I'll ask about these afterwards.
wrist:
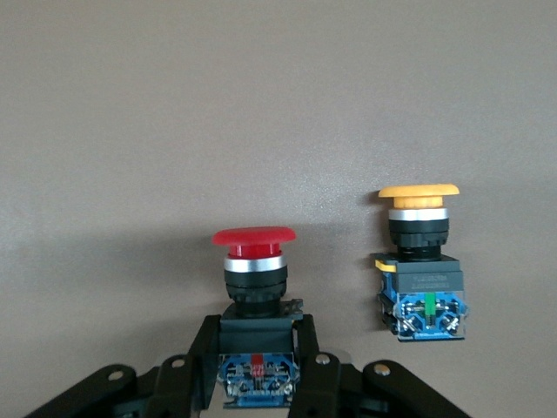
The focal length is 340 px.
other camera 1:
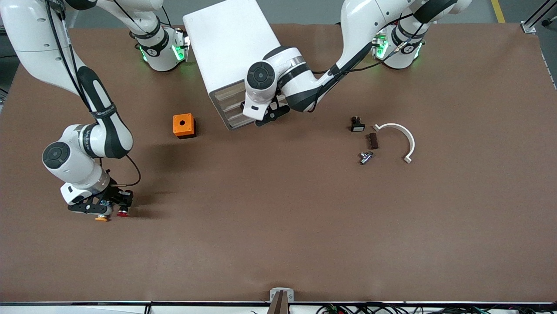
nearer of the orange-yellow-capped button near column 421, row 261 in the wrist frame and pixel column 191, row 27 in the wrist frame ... The orange-yellow-capped button near column 421, row 261 in the wrist frame
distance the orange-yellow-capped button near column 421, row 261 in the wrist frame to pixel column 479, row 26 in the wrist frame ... 14.2 centimeters
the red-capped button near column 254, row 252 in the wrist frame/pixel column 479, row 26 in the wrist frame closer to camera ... The red-capped button near column 254, row 252 in the wrist frame
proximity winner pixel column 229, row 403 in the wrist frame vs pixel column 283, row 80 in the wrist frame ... Pixel column 229, row 403 in the wrist frame
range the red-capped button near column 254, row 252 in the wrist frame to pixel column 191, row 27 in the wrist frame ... 13.8 centimeters
